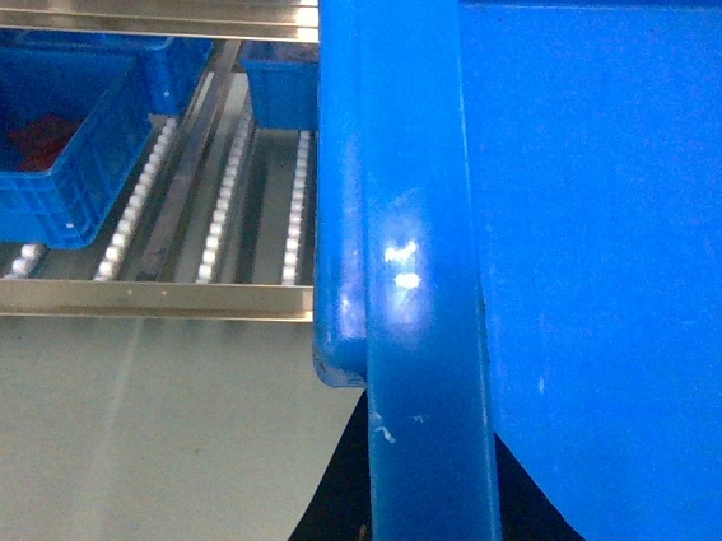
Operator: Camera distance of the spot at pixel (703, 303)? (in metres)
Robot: around 0.230 m
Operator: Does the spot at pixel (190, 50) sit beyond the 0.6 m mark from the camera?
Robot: yes
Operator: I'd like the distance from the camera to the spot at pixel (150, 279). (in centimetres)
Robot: around 87.8 cm
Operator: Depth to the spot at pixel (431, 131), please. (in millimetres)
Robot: around 72 mm
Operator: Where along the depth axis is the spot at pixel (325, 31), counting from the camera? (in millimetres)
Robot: around 79 mm
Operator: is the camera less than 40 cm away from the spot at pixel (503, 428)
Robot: yes
